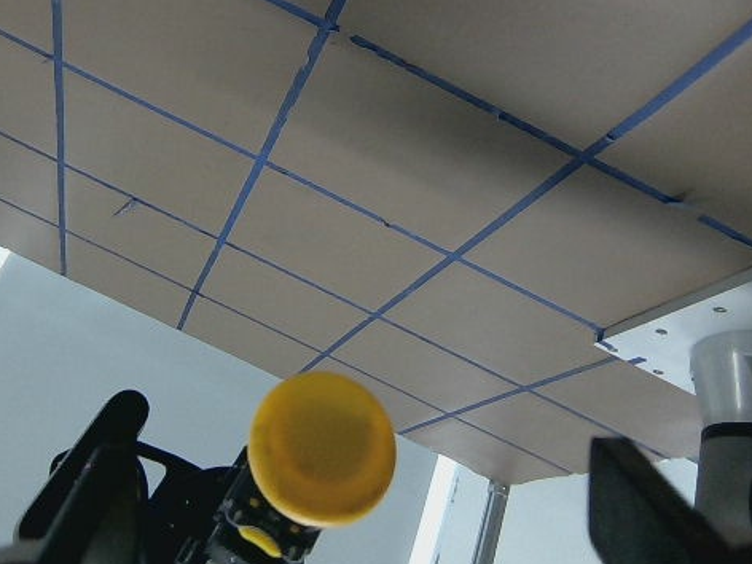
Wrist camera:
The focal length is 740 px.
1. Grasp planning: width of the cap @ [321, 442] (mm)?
That'd be about 39mm.
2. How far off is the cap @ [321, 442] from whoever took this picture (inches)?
About 7.9in from the camera.
